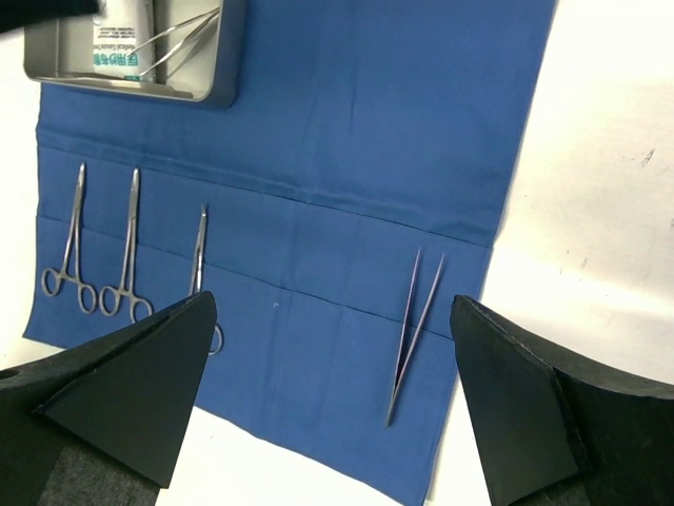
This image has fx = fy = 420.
right shift needed to reach the tweezers at 398,378? Return JSON.
Answer: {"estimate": true}
How far away from the fingertips is the cloth at 363,148, in mm? No need to be exact. Return JSON.
Answer: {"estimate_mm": 161}
Is the tweezers at 398,378 beyond where the jaws end up after a 20 millimeters advance along their pointing direction? Return JSON.
Answer: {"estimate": true}
